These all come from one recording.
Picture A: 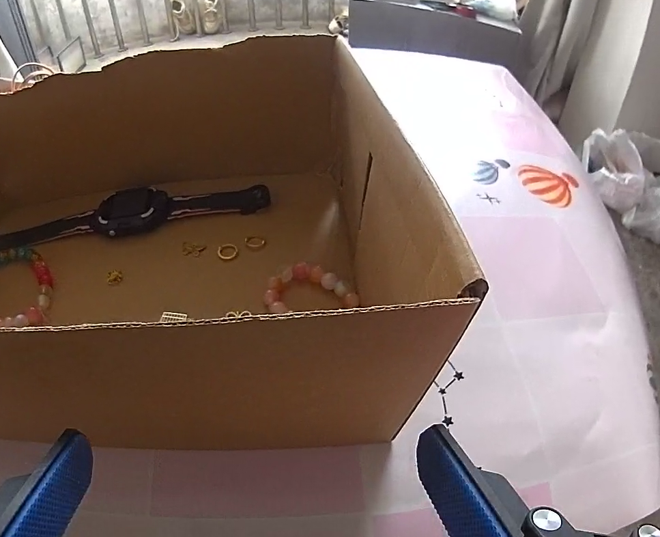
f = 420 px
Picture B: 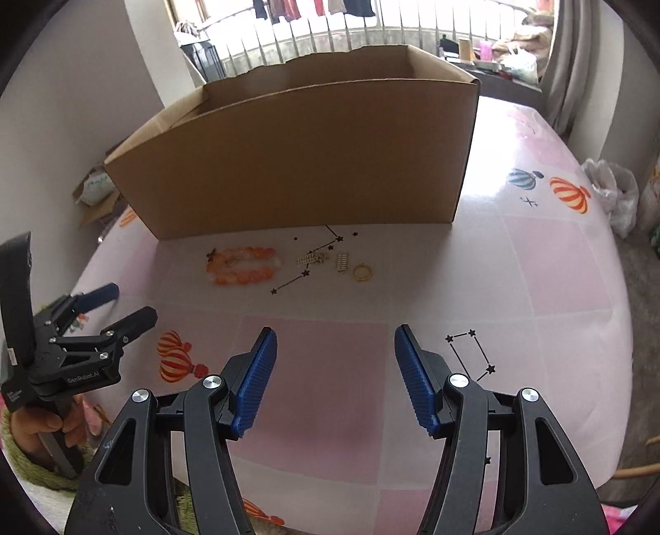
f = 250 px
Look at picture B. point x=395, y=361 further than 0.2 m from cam No
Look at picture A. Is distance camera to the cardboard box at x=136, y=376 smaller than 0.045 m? No
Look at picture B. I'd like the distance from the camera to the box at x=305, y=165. It's roughly 0.15 m from the lens.
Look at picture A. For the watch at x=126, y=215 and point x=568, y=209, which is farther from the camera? Point x=568, y=209 is further.
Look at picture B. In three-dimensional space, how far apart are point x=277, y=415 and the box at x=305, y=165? 0.15 m
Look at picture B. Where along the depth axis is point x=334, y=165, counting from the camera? About 0.15 m from the camera.
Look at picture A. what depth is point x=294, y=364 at I'd estimate 0.11 m.
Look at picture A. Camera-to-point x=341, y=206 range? Depth: 0.28 m.
